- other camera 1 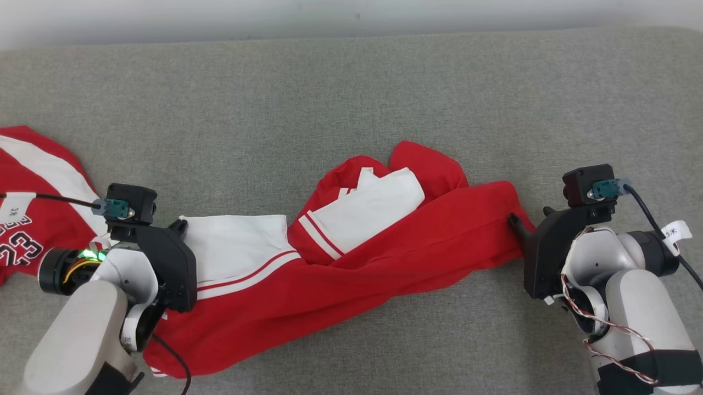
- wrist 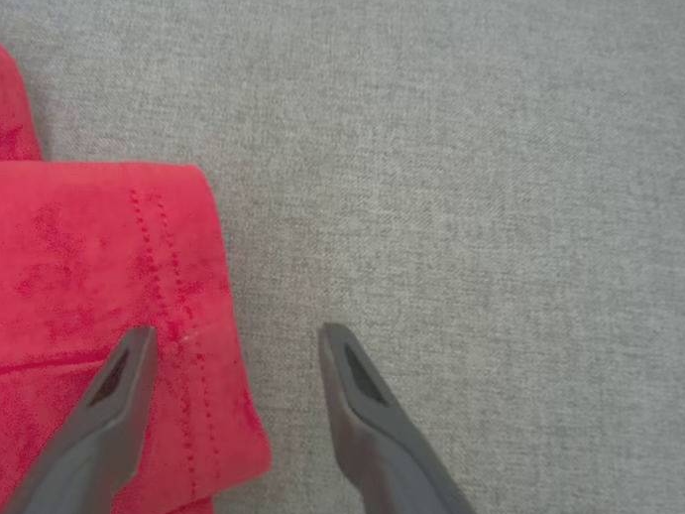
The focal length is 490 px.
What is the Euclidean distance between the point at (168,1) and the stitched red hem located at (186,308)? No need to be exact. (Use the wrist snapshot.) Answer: Around 10 cm.
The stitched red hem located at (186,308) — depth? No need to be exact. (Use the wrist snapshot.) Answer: Around 11 cm.
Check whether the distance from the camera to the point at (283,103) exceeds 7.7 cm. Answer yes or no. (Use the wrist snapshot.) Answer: Yes.
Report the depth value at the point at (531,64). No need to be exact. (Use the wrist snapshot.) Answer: Around 17 cm.
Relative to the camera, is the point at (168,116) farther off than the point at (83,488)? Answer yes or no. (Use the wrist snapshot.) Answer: Yes.
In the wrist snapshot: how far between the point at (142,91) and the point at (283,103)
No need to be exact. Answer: Around 4 cm.
